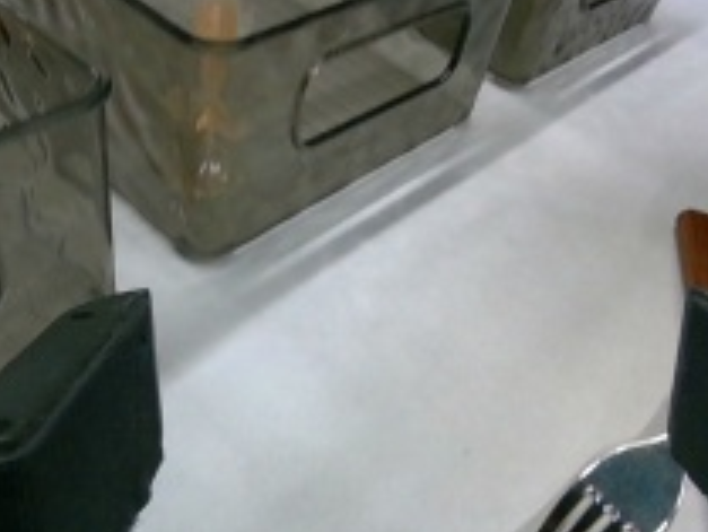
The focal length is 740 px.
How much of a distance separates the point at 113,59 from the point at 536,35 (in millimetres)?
193

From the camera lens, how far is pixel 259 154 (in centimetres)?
21.3

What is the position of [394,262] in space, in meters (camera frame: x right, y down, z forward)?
(0.014, -0.001, 0.247)

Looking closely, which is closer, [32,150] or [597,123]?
[32,150]

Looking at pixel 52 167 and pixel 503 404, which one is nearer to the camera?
pixel 52 167

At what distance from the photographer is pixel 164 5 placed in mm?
333

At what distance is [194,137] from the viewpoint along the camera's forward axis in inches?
7.74

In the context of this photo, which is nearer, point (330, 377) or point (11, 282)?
point (11, 282)

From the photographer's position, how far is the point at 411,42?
306 mm

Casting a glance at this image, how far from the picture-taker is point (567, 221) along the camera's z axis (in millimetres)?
280

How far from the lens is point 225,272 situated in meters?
0.231

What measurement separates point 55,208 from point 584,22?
272mm

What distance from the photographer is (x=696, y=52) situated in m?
0.406

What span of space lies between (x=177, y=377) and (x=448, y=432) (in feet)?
0.249

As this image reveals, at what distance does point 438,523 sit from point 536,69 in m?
0.229

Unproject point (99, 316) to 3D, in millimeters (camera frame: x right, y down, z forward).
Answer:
(-31, 6, 91)

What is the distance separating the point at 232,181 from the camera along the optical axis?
0.211 meters
